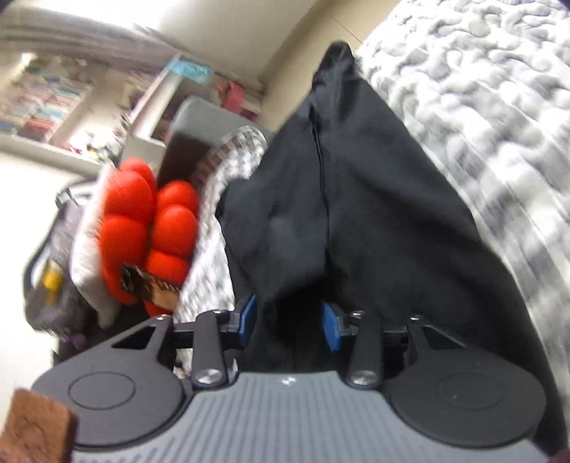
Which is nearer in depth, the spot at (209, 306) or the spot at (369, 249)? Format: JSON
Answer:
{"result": "spot at (369, 249)"}
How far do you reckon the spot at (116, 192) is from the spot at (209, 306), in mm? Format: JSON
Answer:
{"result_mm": 381}
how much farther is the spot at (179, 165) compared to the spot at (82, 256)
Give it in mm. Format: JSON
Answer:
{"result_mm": 148}
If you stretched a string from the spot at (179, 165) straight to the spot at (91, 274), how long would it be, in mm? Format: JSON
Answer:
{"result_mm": 353}
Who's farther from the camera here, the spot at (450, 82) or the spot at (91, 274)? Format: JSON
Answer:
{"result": "spot at (91, 274)"}
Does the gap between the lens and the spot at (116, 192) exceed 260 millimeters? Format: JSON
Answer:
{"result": true}
